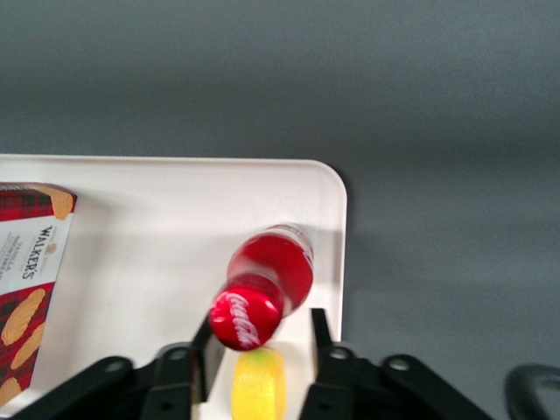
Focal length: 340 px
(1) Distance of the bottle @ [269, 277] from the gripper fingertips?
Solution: 25 millimetres
